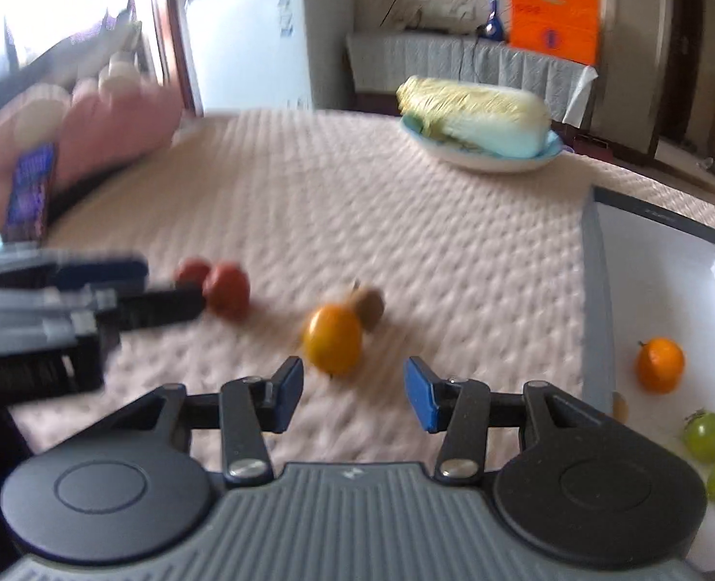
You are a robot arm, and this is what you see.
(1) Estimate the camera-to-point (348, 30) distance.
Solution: Estimated at 167.9 cm.
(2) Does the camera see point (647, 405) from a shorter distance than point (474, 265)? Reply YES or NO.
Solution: YES
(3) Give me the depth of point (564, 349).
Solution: I'd say 19.6 cm.
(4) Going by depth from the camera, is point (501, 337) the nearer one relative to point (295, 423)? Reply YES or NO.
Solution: NO
